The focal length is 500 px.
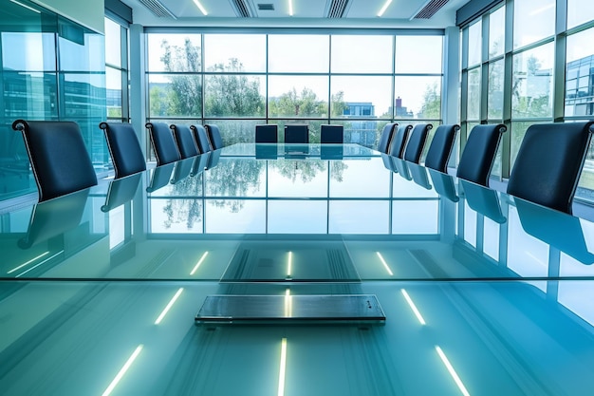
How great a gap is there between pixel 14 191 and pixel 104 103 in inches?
89.2

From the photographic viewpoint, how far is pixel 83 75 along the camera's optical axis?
627cm

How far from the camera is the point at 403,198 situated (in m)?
1.45

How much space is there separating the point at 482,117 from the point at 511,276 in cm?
768

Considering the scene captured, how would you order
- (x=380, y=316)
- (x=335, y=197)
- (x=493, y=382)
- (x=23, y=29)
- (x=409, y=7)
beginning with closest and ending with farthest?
(x=493, y=382) < (x=380, y=316) < (x=335, y=197) < (x=23, y=29) < (x=409, y=7)

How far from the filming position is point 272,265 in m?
0.72

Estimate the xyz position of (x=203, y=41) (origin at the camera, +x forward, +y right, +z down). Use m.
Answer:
(8.80, -1.63, -2.74)

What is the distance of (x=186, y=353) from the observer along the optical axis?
18.4 inches

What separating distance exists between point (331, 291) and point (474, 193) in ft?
3.81

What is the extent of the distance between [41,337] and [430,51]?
30.0 ft

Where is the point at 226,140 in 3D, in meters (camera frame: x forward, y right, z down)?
(9.27, -1.30, -1.07)

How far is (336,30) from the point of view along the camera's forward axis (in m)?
8.77

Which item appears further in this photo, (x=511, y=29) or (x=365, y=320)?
(x=511, y=29)

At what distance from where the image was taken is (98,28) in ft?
21.6

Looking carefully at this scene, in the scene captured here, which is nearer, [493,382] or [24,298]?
[493,382]

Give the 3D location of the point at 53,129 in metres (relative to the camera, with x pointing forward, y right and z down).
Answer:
(1.89, -0.91, -0.26)

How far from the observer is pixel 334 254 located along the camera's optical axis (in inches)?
30.6

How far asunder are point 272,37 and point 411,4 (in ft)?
8.23

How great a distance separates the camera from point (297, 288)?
2.11 feet

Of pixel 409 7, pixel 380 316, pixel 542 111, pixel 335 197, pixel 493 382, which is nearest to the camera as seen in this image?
pixel 493 382

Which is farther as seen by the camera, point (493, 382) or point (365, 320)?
point (365, 320)

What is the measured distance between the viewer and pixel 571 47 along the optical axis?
548 cm

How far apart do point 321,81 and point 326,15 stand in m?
1.14
